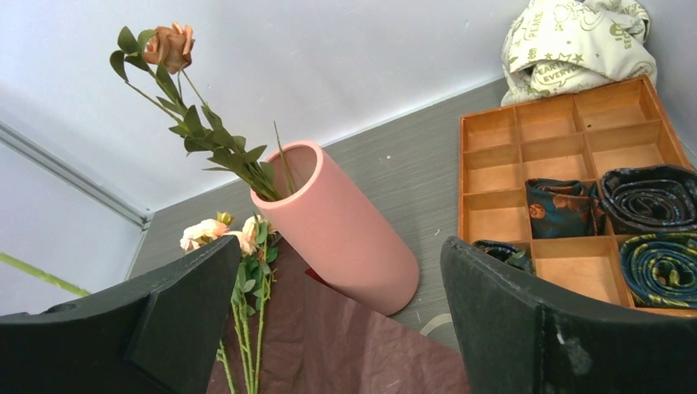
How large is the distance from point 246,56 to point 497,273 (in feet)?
2.297

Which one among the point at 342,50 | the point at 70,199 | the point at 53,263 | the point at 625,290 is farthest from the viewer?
the point at 70,199

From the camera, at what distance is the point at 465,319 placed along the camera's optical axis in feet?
0.396

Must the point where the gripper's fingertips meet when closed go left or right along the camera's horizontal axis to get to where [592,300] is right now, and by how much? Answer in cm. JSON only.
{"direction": "right", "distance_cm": 6.1}

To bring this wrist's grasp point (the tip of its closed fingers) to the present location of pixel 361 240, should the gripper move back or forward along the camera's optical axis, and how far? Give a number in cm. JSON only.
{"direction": "forward", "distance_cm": 24.8}

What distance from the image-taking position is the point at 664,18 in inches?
18.40

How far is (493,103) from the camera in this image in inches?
26.20

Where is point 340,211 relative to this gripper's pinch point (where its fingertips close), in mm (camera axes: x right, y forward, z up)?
(-1, 217, 8)

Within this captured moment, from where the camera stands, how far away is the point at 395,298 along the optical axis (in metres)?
0.479

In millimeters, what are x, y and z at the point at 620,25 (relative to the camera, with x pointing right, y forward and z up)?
(384, 489, 244)

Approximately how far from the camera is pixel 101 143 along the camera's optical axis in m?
0.848

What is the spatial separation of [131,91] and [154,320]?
815mm

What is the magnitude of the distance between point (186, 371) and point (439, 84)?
73.0cm

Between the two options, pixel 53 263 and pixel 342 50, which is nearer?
pixel 342 50

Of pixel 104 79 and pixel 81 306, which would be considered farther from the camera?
pixel 104 79

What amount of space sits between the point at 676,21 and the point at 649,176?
21.7 cm

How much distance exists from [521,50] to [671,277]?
1.163 ft

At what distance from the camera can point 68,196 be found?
89.9 cm

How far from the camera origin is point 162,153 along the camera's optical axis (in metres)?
0.875

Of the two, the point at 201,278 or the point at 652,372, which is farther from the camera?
the point at 201,278

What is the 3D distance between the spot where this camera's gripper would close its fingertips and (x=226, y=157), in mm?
214

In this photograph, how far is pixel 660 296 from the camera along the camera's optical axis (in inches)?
13.47

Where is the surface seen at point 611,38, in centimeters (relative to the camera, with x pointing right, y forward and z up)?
(36.5, 47.9, 22.2)

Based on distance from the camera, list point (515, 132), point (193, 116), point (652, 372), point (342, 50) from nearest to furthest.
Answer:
1. point (652, 372)
2. point (193, 116)
3. point (515, 132)
4. point (342, 50)

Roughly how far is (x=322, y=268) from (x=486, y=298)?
1.065ft

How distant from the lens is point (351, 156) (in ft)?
2.503

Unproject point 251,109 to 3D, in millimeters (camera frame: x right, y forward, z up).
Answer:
(-202, 777, 201)
